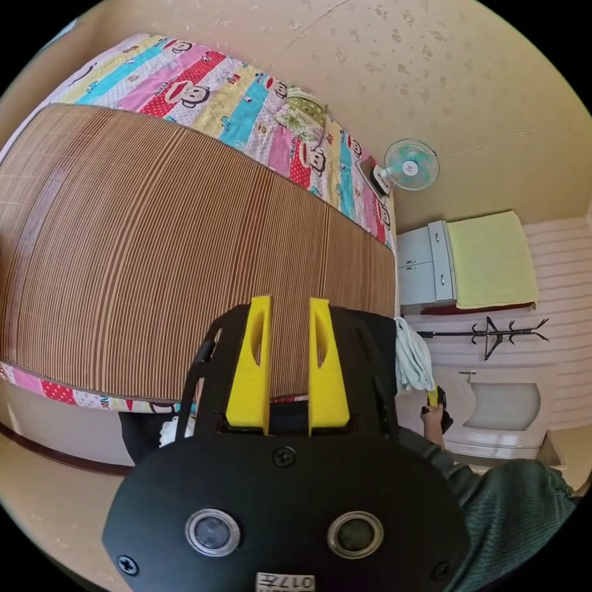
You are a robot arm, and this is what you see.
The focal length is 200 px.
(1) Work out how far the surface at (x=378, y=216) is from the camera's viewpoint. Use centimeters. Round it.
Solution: The camera is 105 cm from the surface at (x=378, y=216).
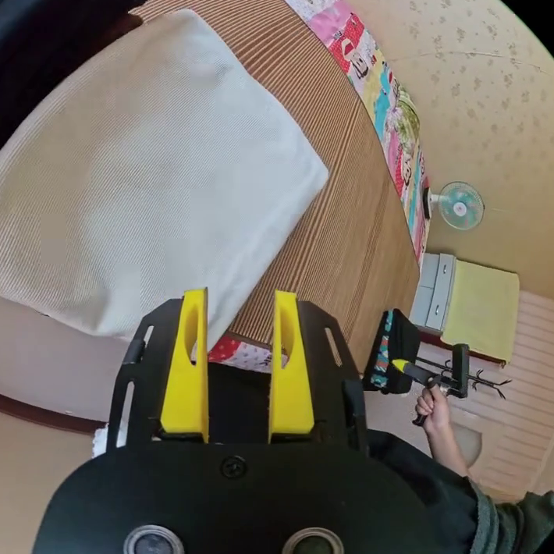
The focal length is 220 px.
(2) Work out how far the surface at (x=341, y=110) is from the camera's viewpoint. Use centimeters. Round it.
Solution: The camera is 43 cm from the surface at (x=341, y=110).
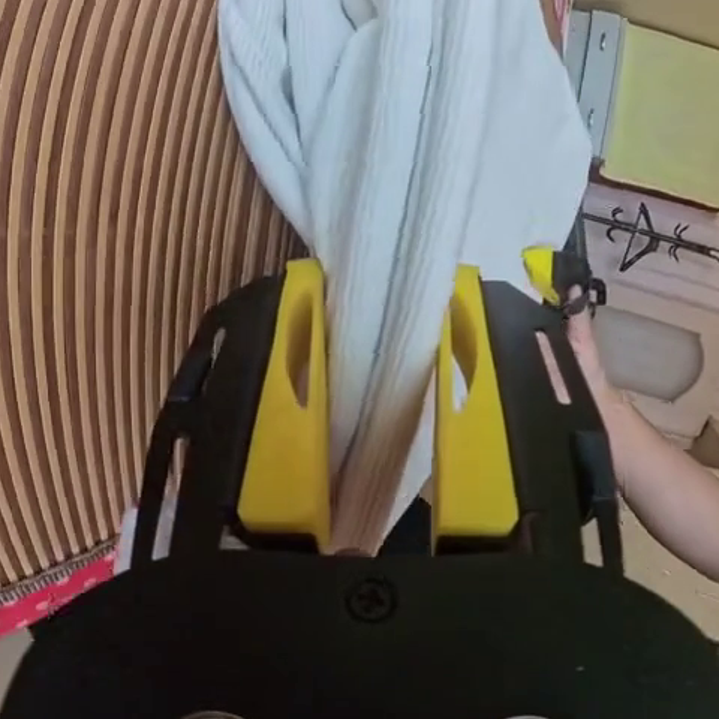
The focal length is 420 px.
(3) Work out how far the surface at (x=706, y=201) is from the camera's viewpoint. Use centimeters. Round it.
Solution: The camera is 164 cm from the surface at (x=706, y=201).
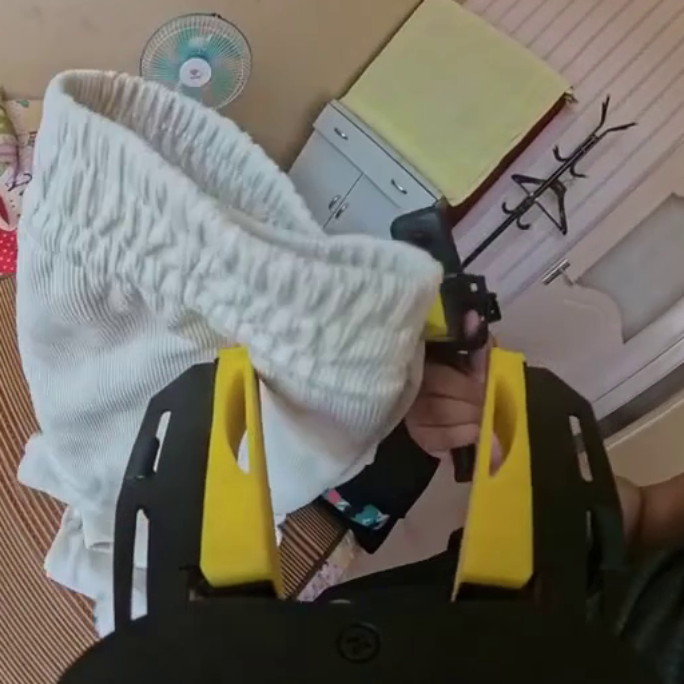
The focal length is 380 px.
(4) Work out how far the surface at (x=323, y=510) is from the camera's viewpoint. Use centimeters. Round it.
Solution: The camera is 64 cm from the surface at (x=323, y=510).
